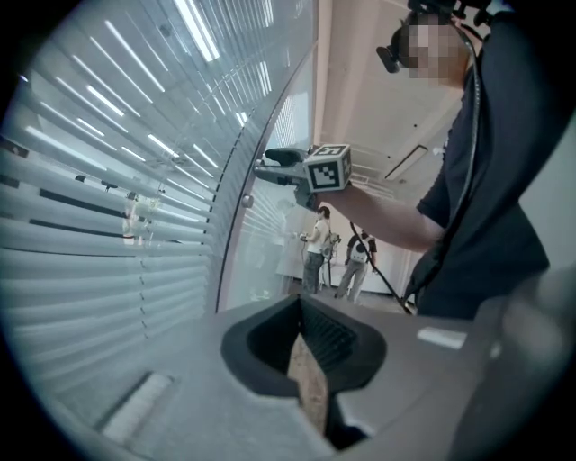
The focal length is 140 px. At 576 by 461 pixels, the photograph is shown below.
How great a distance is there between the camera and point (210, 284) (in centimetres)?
24.3

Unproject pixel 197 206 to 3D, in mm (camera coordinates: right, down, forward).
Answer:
(-151, -35, 195)

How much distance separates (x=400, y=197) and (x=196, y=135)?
462.4 centimetres

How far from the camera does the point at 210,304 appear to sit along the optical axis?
0.796ft

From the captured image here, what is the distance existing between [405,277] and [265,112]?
4.95m

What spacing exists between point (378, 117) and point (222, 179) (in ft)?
9.38

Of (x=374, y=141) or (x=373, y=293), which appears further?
(x=373, y=293)

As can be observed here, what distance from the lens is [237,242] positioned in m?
0.30

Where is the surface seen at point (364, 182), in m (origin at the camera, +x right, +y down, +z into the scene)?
(2.079, -1.281, 3.434)

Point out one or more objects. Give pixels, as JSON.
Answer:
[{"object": "glass", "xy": [262, 262]}]

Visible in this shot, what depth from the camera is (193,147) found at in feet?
0.52

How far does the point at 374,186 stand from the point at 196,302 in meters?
4.30

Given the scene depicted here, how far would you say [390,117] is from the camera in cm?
161.2

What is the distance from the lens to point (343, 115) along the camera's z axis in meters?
1.94

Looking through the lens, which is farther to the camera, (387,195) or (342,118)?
(387,195)

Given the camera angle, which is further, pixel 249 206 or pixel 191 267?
pixel 249 206

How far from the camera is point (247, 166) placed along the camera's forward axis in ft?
0.98

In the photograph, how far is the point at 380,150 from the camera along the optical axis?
2.44 m
